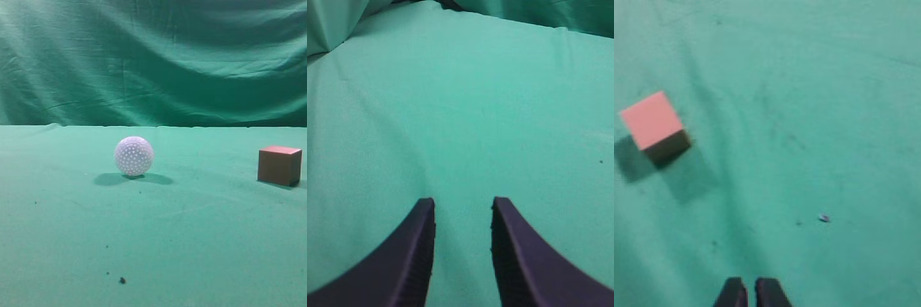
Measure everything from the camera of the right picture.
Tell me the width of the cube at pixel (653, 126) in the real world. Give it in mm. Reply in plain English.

To fit around the cube at pixel (653, 126), the fingers should spread 32 millimetres.

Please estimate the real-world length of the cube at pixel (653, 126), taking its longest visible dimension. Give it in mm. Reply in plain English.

Physically, the cube at pixel (653, 126) is about 45 millimetres in length.

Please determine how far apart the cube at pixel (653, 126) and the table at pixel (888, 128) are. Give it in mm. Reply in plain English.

The Euclidean distance from the cube at pixel (653, 126) to the table at pixel (888, 128) measures 160 millimetres.

